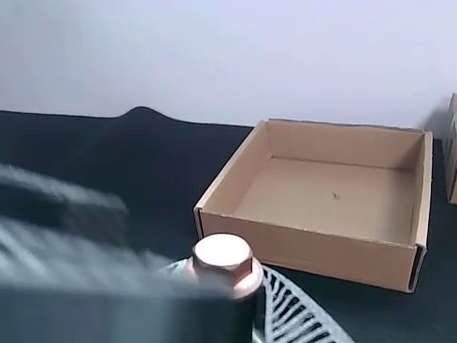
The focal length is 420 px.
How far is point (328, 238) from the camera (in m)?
0.27
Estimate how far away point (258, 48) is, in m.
0.45
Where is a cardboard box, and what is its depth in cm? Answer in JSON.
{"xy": [328, 200], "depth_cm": 35.8}
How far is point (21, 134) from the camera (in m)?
0.54
